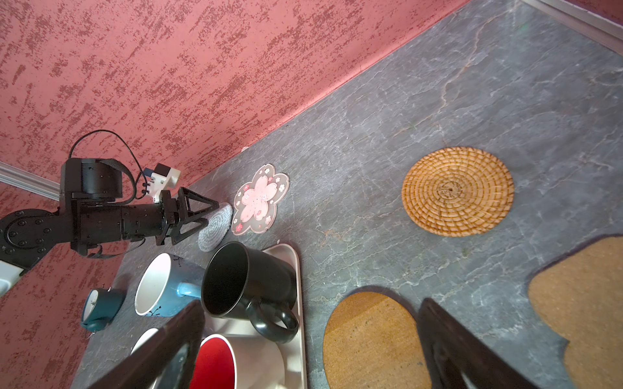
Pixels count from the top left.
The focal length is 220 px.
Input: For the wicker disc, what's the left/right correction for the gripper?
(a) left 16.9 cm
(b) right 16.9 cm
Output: b
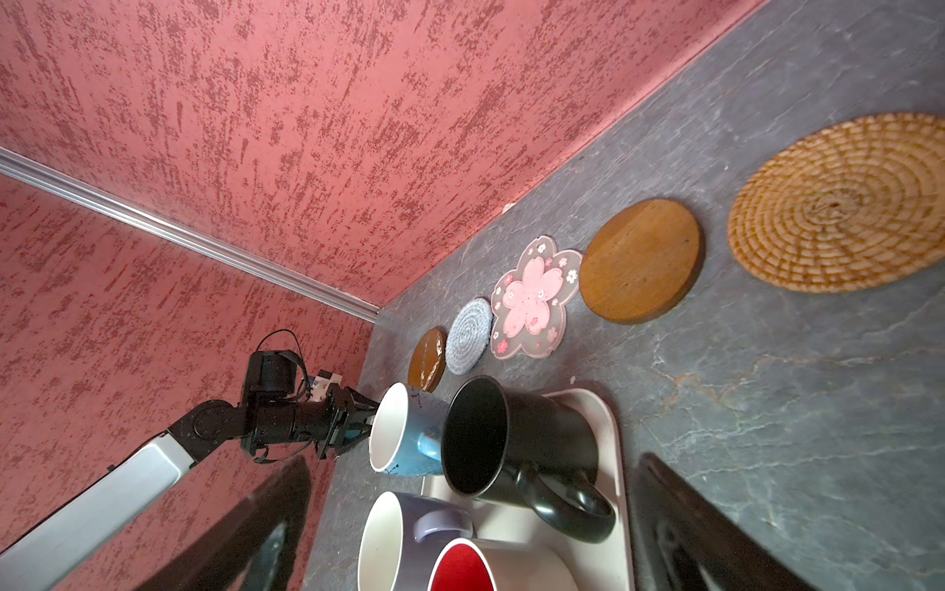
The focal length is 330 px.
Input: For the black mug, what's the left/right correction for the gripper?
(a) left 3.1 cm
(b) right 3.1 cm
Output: b
